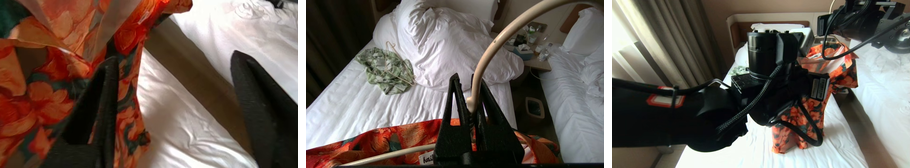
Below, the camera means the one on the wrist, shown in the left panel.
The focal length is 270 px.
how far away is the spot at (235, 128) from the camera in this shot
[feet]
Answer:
About 5.0 feet.
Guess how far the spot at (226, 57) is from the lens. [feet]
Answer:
About 4.3 feet.
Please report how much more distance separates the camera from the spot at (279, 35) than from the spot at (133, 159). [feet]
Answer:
About 1.6 feet.
